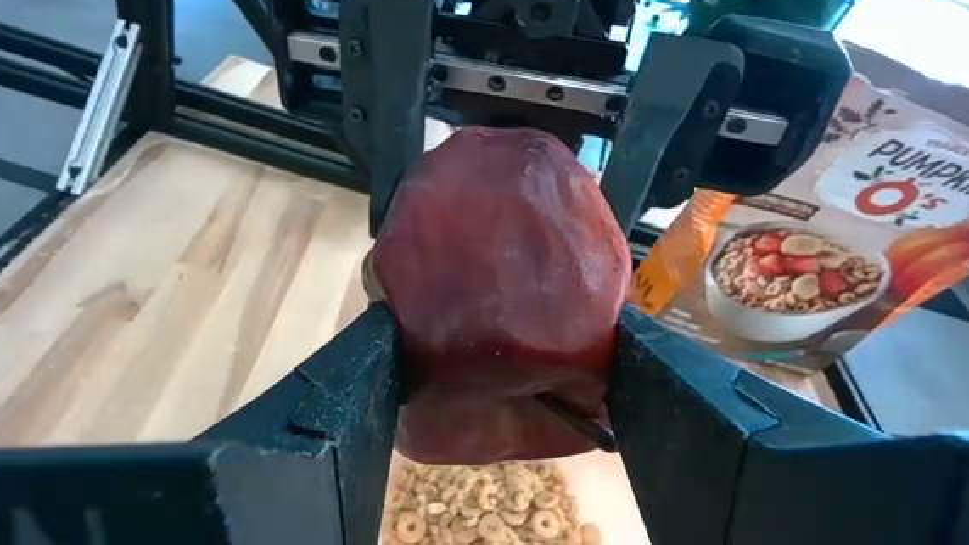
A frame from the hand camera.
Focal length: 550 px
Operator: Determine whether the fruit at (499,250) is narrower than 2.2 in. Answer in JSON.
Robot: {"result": true}
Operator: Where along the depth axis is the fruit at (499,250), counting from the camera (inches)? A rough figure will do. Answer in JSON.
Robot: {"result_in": 4}
